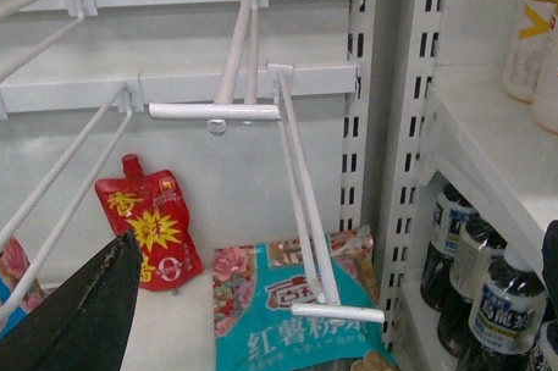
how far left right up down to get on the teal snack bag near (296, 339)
left by 0.8 centimetres and down by 34.3 centimetres
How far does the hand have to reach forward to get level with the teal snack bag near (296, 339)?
roughly 24.7 centimetres
